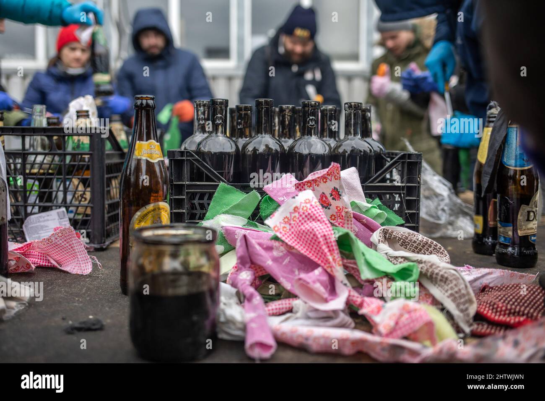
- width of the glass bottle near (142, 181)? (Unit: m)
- around 0.061 meters
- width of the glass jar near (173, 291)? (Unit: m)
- around 0.090 meters
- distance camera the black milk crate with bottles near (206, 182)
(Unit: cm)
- around 106.9 centimeters
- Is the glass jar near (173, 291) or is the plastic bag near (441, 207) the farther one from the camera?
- the plastic bag
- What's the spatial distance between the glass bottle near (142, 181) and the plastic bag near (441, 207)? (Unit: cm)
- around 65.4 centimeters
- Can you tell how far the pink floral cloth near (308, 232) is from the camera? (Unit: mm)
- around 875 millimeters
